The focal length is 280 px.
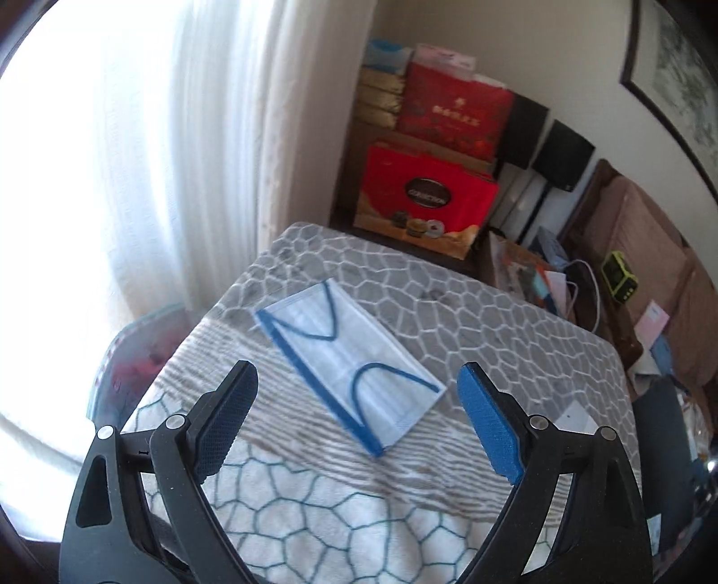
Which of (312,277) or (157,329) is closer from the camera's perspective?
(312,277)

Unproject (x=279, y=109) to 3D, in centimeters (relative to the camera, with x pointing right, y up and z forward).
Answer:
(-9.8, 22.6, 28.7)

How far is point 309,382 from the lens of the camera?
22.1cm

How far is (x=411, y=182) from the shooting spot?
2.037 ft

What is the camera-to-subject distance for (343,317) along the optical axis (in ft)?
0.912

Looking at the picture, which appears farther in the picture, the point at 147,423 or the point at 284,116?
the point at 284,116

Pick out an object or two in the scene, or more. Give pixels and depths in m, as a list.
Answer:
- blue-edged face mask (350, 364): 0.242 m

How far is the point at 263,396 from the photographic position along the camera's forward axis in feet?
0.666

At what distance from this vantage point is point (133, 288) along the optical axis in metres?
0.346

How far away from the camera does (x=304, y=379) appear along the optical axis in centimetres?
22.2

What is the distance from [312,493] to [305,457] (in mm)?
29

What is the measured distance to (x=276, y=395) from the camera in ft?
0.674

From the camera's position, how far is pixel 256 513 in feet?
0.440

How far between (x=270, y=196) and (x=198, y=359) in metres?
0.254

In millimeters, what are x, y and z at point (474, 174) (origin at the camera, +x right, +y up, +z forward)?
(285, 279, 590)

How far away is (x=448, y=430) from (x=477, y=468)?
0.149 feet

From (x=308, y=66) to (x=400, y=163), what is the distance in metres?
0.365

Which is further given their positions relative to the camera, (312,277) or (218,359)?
(312,277)
